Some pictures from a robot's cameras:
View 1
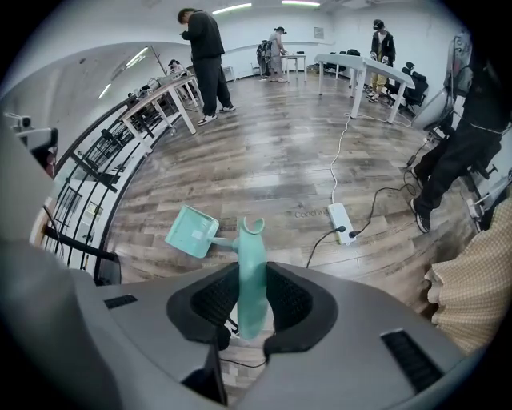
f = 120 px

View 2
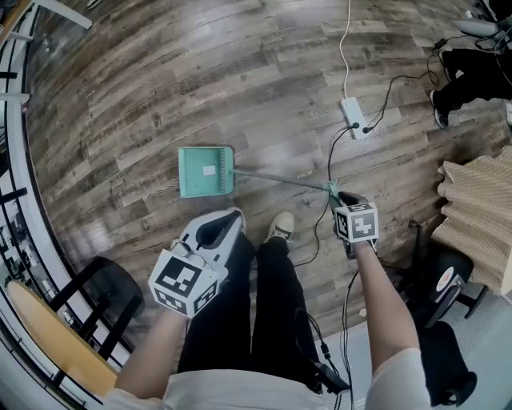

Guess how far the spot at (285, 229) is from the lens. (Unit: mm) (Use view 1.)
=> about 628 millimetres
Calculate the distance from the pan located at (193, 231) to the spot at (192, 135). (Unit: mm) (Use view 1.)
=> about 1486 millimetres
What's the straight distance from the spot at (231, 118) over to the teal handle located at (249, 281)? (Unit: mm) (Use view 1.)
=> about 1923 millimetres
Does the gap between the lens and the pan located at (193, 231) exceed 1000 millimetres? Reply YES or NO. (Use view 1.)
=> NO
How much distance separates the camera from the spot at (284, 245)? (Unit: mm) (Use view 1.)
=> about 587 millimetres
